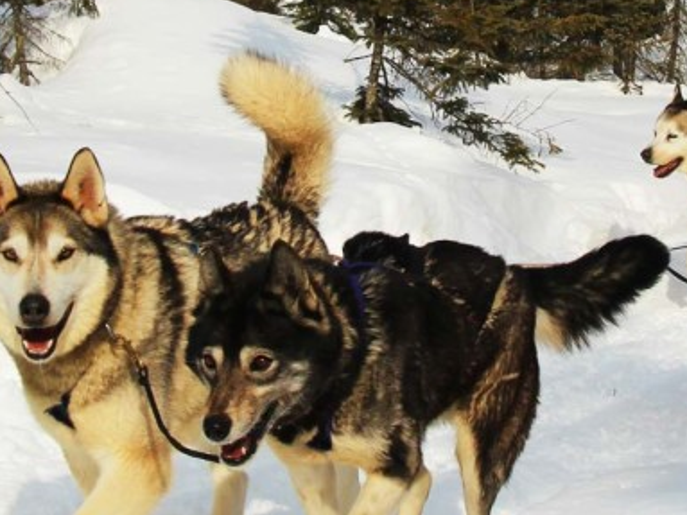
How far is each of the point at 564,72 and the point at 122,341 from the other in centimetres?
1794

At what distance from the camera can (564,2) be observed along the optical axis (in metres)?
19.1

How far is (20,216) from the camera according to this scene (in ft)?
11.8

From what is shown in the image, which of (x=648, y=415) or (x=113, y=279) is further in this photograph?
(x=648, y=415)

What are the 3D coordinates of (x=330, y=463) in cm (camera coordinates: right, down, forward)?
(-4, 60, 361)

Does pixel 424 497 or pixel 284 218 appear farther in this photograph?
pixel 284 218

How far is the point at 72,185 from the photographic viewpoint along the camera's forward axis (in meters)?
3.70

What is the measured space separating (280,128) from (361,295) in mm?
1140

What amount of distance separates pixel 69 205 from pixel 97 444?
0.70 metres

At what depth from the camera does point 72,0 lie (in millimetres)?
16343

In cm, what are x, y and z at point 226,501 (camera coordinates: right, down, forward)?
(-39, 81, 417)

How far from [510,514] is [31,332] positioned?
1886 mm

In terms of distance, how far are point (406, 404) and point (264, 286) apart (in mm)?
549

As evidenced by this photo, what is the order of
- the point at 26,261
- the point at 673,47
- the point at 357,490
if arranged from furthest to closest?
the point at 673,47
the point at 357,490
the point at 26,261

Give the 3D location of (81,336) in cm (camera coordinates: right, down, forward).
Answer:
(-75, 23, 359)

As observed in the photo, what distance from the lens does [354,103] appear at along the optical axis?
11.8m

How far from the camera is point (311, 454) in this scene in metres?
3.44

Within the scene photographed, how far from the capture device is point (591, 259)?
416 centimetres

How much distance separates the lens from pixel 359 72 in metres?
15.9

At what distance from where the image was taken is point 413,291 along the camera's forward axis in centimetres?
374

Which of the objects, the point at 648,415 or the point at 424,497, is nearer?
the point at 424,497

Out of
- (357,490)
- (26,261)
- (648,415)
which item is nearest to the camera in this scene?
(26,261)

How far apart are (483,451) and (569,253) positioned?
5.55 metres
